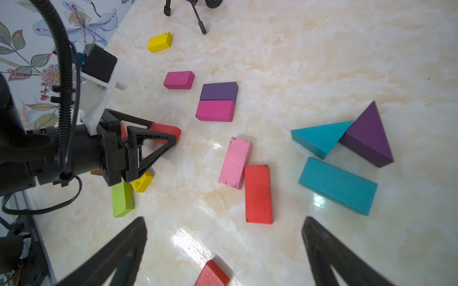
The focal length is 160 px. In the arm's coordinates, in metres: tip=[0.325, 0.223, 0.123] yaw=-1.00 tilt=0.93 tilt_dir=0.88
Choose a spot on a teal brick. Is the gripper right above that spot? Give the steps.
Teal brick: at (339, 185)
Where the gripper would land: (257, 220)
Offset right in the picture ≈ 0.083 m
Offset up in the picture ≈ 0.032 m
Picture right, in the arm's axes = (cos(yaw), sin(yaw)) = (cos(-1.00), sin(-1.00)) = (0.540, -0.841)
Picture up, in the arm's axes = (-sin(yaw), cos(yaw)) = (0.841, 0.540)
Move = offset right · picture right + offset up · picture up = 0.083 · (0.540, -0.841) + 0.032 · (0.841, 0.540) = (0.072, -0.053) m
Goal = tip + move = (0.325, 0.223) + (0.072, -0.053) = (0.397, 0.170) m
Length of the move = √(0.072² + (-0.053)²) = 0.089 m
Lined up (within 0.02 m)? 0.089 ≥ 0.02, so no
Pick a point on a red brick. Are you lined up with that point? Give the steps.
Red brick: at (259, 194)
Where the gripper would land: (257, 220)
Offset right in the picture ≈ 0.003 m
Offset up in the picture ≈ 0.025 m
Picture right, in the arm's axes = (cos(yaw), sin(yaw)) = (cos(-1.00), sin(-1.00)) = (0.540, -0.841)
Picture up, in the arm's axes = (-sin(yaw), cos(yaw)) = (0.841, 0.540)
Move = offset right · picture right + offset up · picture up = 0.003 · (0.540, -0.841) + 0.025 · (0.841, 0.540) = (0.023, 0.011) m
Goal = tip + move = (0.325, 0.223) + (0.023, 0.011) = (0.348, 0.234) m
Length of the move = √(0.023² + 0.011²) = 0.025 m
Lined up (within 0.02 m)? 0.025 ≥ 0.02, so no
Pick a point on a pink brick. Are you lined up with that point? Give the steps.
Pink brick: at (235, 163)
Where the gripper would land: (257, 220)
Offset right in the picture ≈ -0.025 m
Offset up in the picture ≈ 0.063 m
Picture right, in the arm's axes = (cos(yaw), sin(yaw)) = (cos(-1.00), sin(-1.00)) = (0.540, -0.841)
Picture up, in the arm's axes = (-sin(yaw), cos(yaw)) = (0.841, 0.540)
Move = offset right · picture right + offset up · picture up = -0.025 · (0.540, -0.841) + 0.063 · (0.841, 0.540) = (0.039, 0.055) m
Goal = tip + move = (0.325, 0.223) + (0.039, 0.055) = (0.364, 0.278) m
Length of the move = √(0.039² + 0.055²) = 0.067 m
Lined up (within 0.02 m)? 0.067 ≥ 0.02, so no
